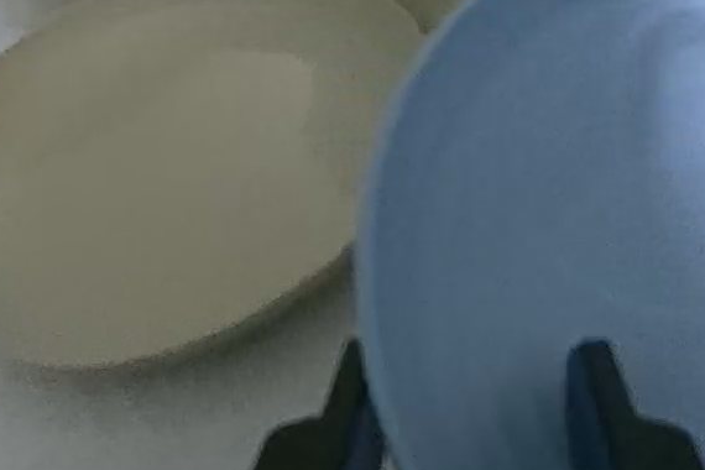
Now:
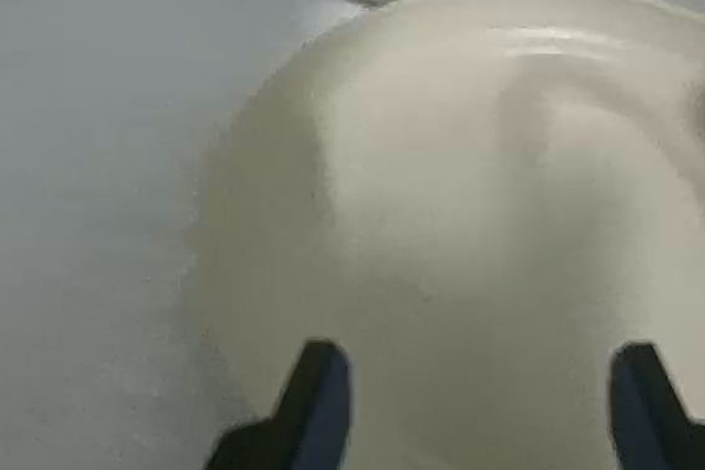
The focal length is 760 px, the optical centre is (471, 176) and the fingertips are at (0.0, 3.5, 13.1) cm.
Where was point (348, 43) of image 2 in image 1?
[5, 65]
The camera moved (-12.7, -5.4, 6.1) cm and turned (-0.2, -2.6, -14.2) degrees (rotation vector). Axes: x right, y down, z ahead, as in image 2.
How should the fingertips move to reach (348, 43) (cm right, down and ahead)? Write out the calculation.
Same point in image 1: (5, 65)
Lens distortion: too large to triangulate
Depth ≈ 21.5 cm
Right of the camera = (x − centre x) × depth / focal length = (348 − 471) × 21.5 / 760 = -3.5 cm
Down from the camera = (y − centre y) × depth / focal length = (43 − 176) × 21.5 / 760 = -3.8 cm
From the fingertips = (right, down, depth) − fingertips = (-3.5, -3.8, 21.5) − (0.0, 3.5, 13.1) = (-3.5, -7.3, 8.4) cm
Between the fingers? no
